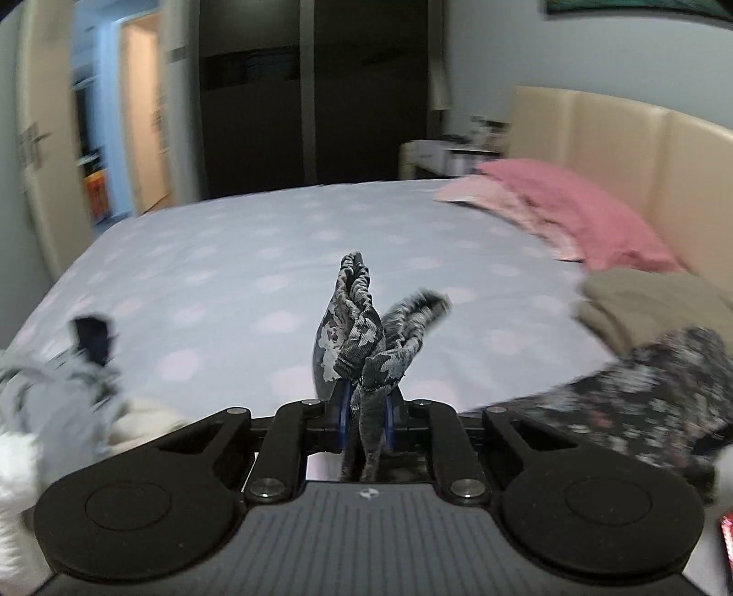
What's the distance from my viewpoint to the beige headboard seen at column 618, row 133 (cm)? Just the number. 93.0
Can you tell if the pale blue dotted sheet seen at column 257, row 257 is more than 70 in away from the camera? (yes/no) No.
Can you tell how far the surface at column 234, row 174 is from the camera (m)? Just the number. 2.126
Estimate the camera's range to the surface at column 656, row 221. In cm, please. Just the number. 87.6
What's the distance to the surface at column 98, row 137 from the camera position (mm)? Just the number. 2465
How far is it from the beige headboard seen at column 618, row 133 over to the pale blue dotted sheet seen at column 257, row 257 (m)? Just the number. 1.357
